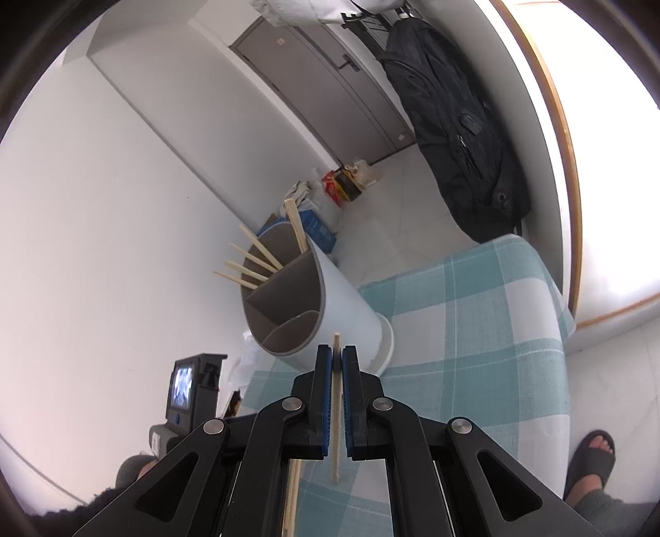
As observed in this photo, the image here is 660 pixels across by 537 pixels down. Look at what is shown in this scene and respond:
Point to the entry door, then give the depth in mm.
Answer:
(330,83), 1789 mm

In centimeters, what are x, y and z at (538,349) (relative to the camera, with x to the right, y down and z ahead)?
(17.4, 5.4, 16.5)

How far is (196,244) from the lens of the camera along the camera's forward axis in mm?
1130

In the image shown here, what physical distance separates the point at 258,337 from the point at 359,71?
2.406 meters

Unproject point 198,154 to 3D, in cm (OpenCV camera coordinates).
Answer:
(-85.6, -81.0, 123.5)

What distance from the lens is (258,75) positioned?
5.775 ft

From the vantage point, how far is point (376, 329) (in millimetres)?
265

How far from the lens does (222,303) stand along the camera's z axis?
3.858 feet

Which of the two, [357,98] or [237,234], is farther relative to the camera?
[357,98]

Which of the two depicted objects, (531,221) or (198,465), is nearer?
(198,465)

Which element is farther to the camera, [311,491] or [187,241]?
[187,241]

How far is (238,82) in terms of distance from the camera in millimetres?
1634

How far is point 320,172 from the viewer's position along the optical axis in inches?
89.60

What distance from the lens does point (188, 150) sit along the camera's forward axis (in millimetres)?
1177

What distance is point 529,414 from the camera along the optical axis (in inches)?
5.41

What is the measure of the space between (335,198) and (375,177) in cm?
37.7

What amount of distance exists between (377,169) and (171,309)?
198.7cm

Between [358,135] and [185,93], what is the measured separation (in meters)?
1.637
